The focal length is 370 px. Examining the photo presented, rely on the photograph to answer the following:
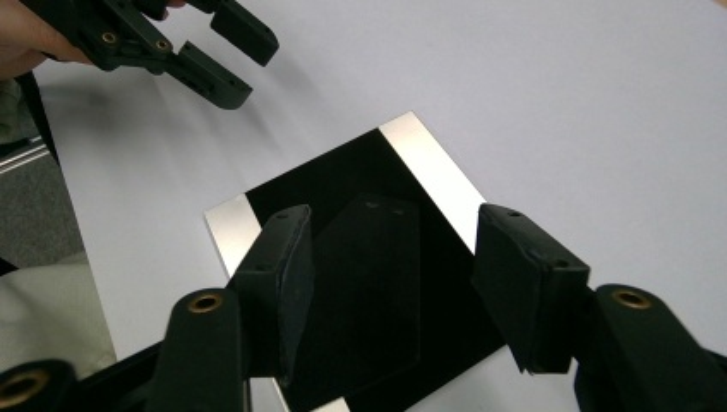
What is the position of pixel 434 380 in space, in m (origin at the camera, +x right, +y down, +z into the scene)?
(0.037, 0.089, 0.190)

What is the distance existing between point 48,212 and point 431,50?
134.5 centimetres

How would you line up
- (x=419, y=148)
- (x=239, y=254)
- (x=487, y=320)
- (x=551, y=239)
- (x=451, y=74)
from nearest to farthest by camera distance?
(x=551, y=239), (x=487, y=320), (x=239, y=254), (x=419, y=148), (x=451, y=74)

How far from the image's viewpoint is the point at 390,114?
272 millimetres

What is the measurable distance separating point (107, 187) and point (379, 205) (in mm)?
187

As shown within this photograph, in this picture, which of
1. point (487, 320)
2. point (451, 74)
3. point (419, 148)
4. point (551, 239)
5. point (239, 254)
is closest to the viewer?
point (551, 239)

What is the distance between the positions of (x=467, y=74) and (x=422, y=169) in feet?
0.310

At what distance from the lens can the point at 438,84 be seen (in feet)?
0.926

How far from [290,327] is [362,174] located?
0.176 metres

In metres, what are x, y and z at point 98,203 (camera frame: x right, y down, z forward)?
(-0.178, -0.002, 0.249)

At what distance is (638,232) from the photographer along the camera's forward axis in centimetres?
22.4

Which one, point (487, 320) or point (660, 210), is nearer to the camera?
point (487, 320)

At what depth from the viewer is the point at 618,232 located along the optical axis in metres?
0.224

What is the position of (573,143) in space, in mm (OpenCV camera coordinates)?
(144, -43, 254)

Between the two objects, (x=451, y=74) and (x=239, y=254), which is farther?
(x=451, y=74)

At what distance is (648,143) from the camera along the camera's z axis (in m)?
0.252

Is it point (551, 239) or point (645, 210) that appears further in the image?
point (645, 210)

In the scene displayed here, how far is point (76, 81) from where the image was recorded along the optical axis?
0.981ft

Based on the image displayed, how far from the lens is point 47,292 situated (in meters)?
0.287

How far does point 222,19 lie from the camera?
227 mm

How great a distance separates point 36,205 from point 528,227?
1.513 m

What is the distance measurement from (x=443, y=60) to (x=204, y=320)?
28.2 cm

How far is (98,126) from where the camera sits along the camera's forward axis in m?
0.278
